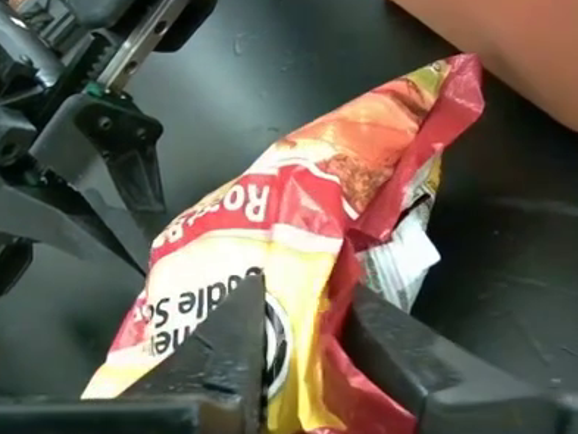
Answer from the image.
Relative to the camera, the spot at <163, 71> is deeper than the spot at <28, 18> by 15.5 centimeters.
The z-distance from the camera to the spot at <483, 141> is 15.7 centimeters.
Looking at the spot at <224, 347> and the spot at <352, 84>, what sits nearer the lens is the spot at <224, 347>.
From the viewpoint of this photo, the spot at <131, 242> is 18.6 centimeters away.
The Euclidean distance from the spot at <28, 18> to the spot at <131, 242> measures 10.3 centimeters.
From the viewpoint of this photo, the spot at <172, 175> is 25.5 centimeters away.
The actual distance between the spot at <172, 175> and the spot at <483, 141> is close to 15.8 centimeters.
